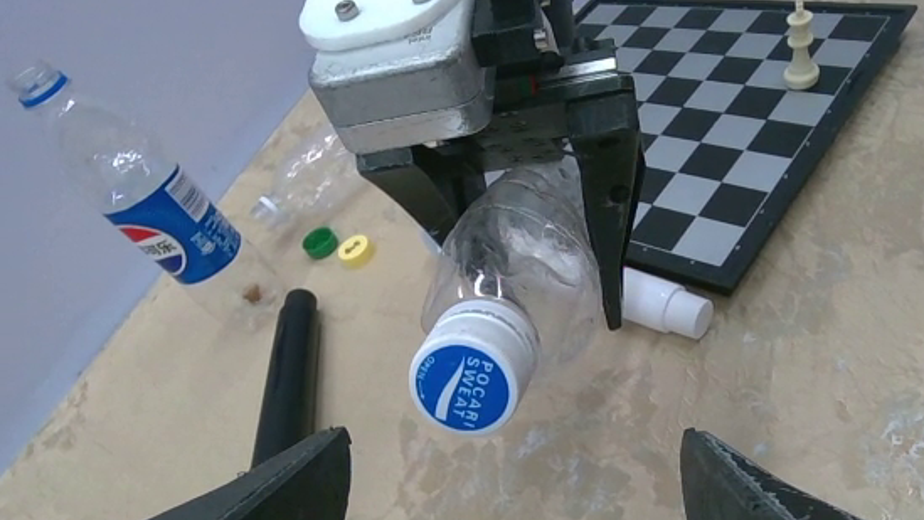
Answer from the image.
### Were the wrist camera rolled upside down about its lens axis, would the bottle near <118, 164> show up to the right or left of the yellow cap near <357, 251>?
Right

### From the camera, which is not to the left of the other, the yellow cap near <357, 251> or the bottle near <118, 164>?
The yellow cap

